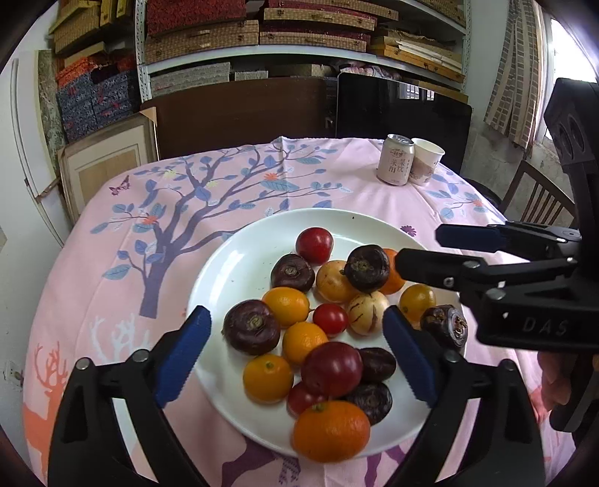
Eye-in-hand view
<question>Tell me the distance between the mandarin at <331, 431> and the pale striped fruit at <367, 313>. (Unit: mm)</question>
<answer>~103 millimeters</answer>
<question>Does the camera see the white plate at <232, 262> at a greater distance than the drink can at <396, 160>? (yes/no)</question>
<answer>no</answer>
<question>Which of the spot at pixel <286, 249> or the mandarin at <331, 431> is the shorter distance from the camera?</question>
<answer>the mandarin at <331, 431></answer>
